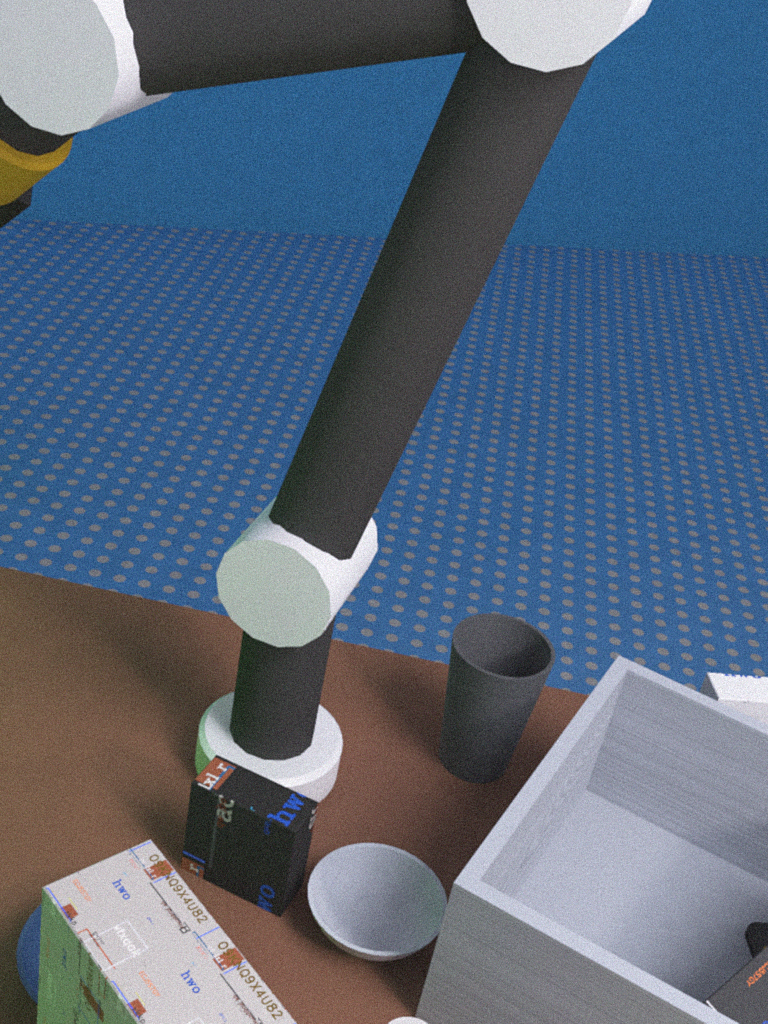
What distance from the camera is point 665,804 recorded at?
3.044 feet

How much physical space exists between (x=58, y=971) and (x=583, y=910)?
0.40 metres

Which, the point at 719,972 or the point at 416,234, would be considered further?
the point at 719,972

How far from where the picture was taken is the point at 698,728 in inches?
34.95

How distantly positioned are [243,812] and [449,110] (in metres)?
0.43

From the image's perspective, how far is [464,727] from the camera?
36.26 inches

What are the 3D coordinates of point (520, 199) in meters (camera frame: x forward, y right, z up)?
(0.663, 0.070, 0.161)

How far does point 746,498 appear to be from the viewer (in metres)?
3.27

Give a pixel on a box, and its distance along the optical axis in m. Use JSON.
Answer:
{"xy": [248, 834], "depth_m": 0.794}

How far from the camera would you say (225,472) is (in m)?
2.95

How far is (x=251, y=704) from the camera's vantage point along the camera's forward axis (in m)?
0.86

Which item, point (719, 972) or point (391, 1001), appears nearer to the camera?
point (391, 1001)

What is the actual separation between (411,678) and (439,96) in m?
3.48

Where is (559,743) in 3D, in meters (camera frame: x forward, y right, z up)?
(0.819, 0.112, -0.147)

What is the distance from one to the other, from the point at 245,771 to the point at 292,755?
3.21 inches

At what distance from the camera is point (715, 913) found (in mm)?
878

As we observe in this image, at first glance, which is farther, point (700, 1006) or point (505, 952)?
point (505, 952)

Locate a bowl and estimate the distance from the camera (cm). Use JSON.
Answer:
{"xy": [376, 901], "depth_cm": 83.6}

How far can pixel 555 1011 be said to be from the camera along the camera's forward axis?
0.71 meters
